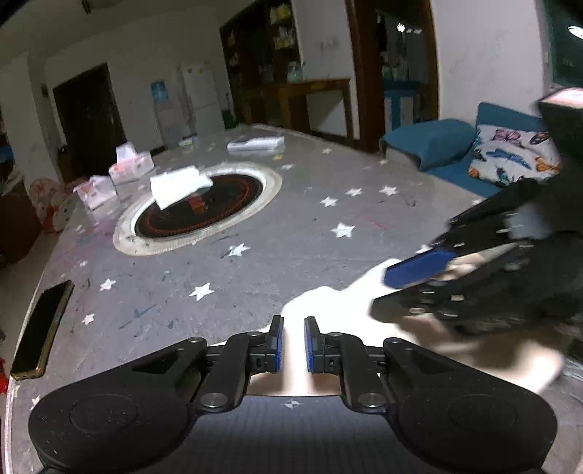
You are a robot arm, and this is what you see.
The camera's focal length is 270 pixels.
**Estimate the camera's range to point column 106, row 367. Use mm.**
190 mm

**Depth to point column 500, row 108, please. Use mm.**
1060 mm

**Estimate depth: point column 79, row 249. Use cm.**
38.8 cm

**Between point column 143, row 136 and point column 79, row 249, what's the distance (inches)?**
178.5 in

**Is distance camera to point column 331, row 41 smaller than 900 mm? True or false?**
false

